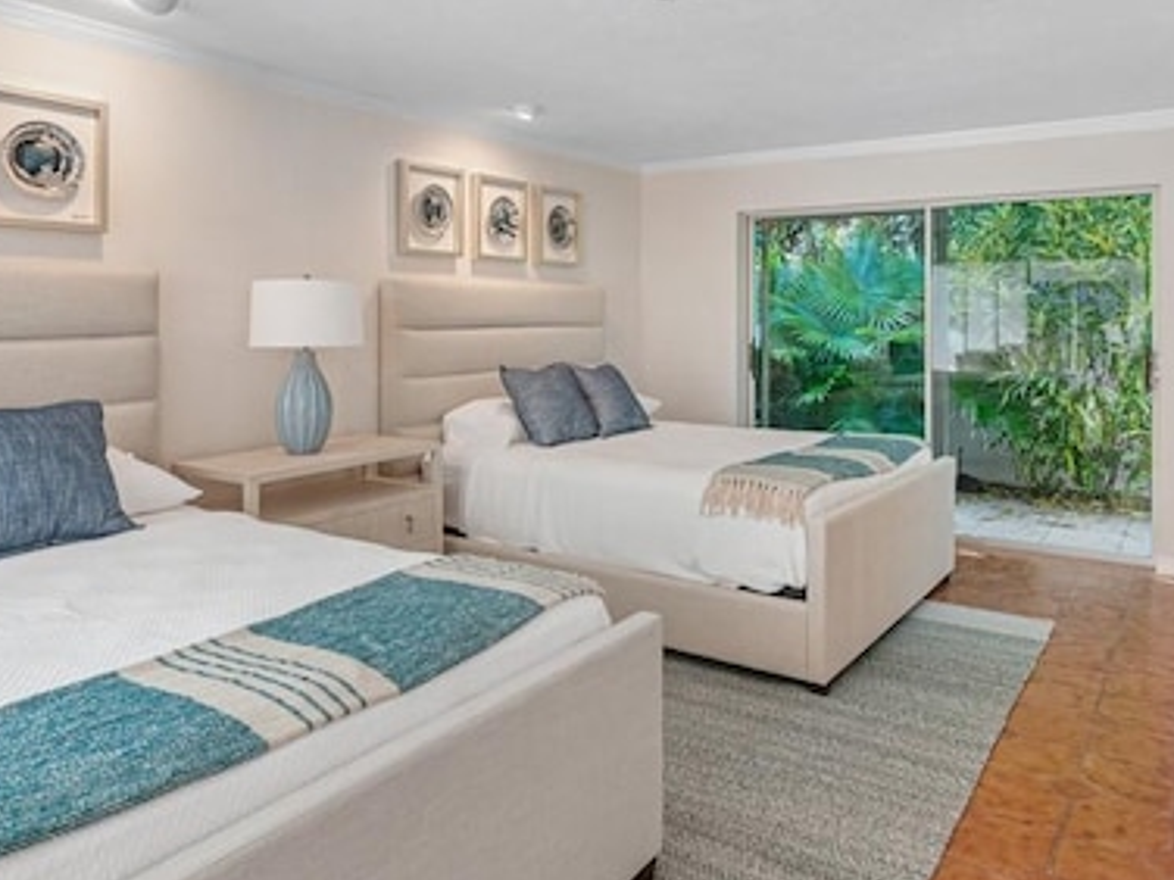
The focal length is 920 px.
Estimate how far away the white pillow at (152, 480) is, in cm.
291.4
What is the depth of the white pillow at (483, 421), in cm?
425.8
